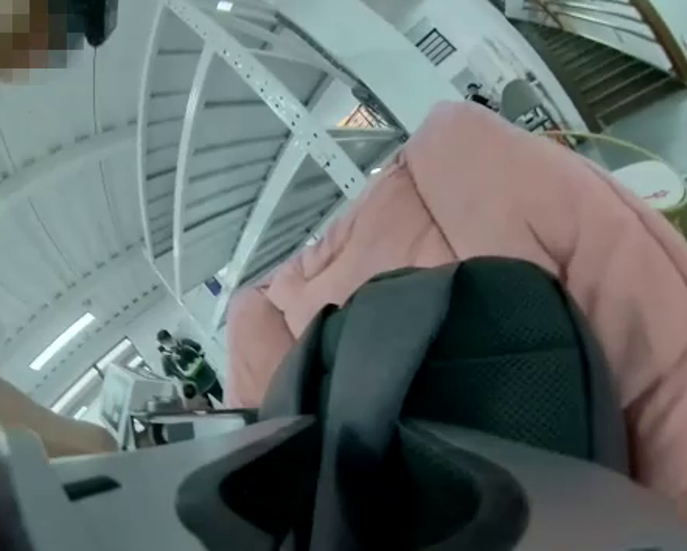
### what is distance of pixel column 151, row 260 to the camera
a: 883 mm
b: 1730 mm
b

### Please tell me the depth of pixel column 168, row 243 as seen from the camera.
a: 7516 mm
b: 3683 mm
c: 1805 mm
c

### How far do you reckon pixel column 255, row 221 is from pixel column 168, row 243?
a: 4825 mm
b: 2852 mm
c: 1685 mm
c

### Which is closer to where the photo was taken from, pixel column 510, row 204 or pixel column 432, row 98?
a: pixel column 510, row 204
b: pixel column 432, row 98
a

